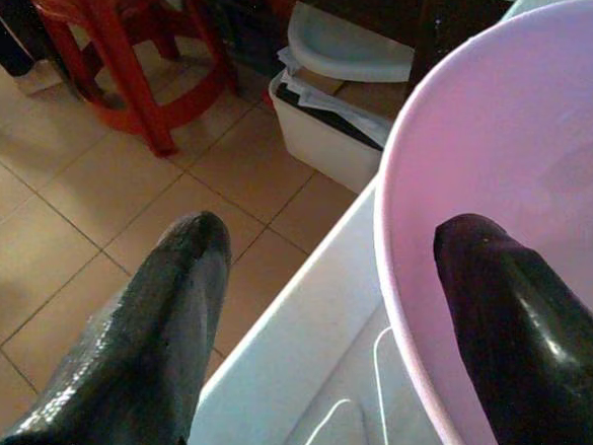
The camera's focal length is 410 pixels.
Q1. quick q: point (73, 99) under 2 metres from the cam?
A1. Yes.

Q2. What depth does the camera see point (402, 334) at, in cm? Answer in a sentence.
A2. Seen from the camera, point (402, 334) lies at a depth of 6.7 centimetres.

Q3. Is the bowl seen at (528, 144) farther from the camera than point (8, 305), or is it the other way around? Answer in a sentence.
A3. Of the bowl seen at (528, 144) and point (8, 305), the more distant from the viewpoint is point (8, 305).

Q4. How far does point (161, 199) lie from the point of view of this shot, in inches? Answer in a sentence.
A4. Relative to the camera, point (161, 199) sits at a depth of 38.0 inches.

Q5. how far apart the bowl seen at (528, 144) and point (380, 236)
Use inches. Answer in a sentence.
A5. The Euclidean distance from the bowl seen at (528, 144) to point (380, 236) measures 3.3 inches.

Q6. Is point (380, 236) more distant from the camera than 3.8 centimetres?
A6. Yes.

